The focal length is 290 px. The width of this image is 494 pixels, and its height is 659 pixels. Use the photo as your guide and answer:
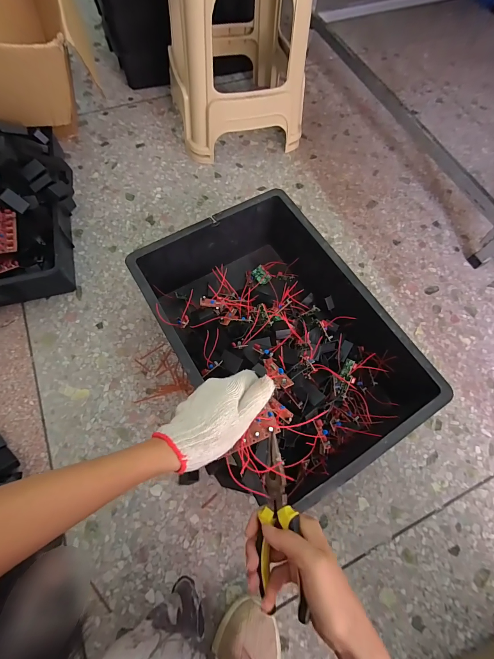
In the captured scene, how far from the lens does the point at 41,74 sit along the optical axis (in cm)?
66.0

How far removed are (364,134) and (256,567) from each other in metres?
1.204

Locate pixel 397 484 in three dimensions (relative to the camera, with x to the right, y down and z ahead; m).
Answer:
(0.297, 0.306, 0.581)

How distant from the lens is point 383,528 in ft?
1.802

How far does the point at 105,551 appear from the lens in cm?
51.8

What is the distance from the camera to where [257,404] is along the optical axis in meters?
0.334

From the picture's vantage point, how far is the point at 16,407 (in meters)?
0.602

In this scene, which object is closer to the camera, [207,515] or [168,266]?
[207,515]

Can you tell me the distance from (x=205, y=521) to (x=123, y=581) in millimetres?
160

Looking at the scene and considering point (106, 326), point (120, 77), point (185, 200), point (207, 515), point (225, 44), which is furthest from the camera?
point (120, 77)

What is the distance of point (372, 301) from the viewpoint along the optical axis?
0.526m

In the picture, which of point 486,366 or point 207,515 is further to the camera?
point 486,366

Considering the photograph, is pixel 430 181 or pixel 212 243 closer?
pixel 212 243

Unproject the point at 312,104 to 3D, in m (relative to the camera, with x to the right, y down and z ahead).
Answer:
(0.235, -0.803, 1.051)

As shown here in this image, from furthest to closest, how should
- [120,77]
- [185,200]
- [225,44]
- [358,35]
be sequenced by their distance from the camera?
[358,35] → [120,77] → [225,44] → [185,200]

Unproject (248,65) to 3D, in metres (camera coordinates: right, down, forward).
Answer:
(0.007, -0.981, 1.092)

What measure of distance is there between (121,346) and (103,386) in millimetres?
94

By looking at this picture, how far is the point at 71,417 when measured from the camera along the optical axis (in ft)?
1.960

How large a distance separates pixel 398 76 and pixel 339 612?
157.1 cm

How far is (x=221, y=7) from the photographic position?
37.74 inches

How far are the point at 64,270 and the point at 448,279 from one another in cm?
95.7

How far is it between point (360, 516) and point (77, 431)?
57.5cm

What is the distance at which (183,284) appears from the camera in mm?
702
